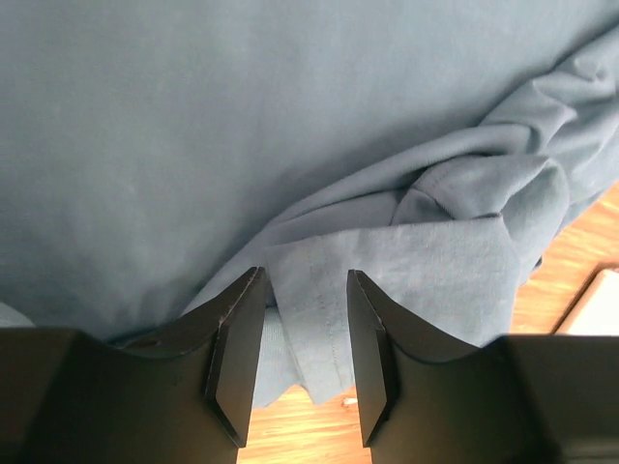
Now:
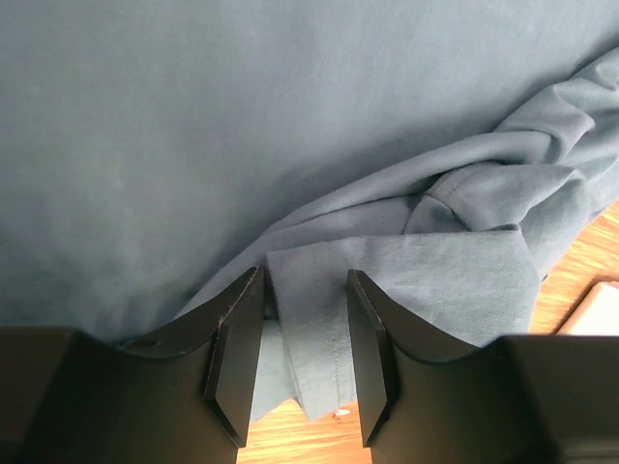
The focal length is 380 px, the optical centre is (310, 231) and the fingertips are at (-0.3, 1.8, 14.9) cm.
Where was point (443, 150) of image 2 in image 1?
[426, 145]
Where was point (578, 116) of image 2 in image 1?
[557, 108]
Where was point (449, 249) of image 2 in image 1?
[438, 238]
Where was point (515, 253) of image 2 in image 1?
[499, 239]
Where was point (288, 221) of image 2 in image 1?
[285, 216]
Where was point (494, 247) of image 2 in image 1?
[480, 234]
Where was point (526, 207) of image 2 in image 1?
[506, 195]
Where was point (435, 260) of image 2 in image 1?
[426, 248]
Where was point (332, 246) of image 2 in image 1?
[326, 240]
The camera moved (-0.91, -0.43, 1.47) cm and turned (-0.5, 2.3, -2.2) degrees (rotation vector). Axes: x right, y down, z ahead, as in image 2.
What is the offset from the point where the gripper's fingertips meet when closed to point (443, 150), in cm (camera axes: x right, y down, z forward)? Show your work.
Same point in image 1: (426, 145)
Lens distortion: small
Corrected for the turn = (426, 145) rotated by (0.5, -2.3, 2.2) degrees = (413, 147)
Disparity in x = 413 - 443 = -30 px
Pixels from centre = 413 - 310 = 103 px
Depth = (focal length * move right - pixels from centre * move ahead) / disparity = (380 * (-0.91) - 103 * 1.47) / (-30) = (-345.8 - 151.41) / (-30) = -497.21 / (-30) = 16.6 cm
Right of the camera = (x - centre x) * depth / focal length = (443 - 310) * 16.6 / 380 = 5.8 cm
Down from the camera = (y - centre y) * depth / focal length = (150 - 231) * 16.6 / 380 = -3.5 cm
From the fingertips = (right, down, depth) - fingertips = (5.8, -3.5, 16.6) - (-0.3, 1.8, 14.9) = (6.1, -5.3, 1.7) cm
If I closed now, would that point be between the fingertips? no
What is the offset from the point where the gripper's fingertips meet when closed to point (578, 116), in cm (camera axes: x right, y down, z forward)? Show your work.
Same point in image 1: (557, 108)
Lens distortion: small
Corrected for the turn = (557, 108) rotated by (0.5, -2.3, 2.2) degrees = (541, 117)
Disparity in x = 541 - 578 = -37 px
Pixels from centre = 541 - 310 = 231 px
Depth = (focal length * move right - pixels from centre * move ahead) / disparity = (380 * (-0.91) - 231 * 1.47) / (-37) = (-345.8 - 339.57) / (-37) = -685.37 / (-37) = 18.5 cm
Right of the camera ~ 13.2 cm
Down from the camera ~ -5.7 cm
From the fingertips = (right, down, depth) - fingertips = (13.2, -5.7, 18.5) - (-0.3, 1.8, 14.9) = (13.5, -7.5, 3.6) cm
If I closed now, would that point be between the fingertips? no
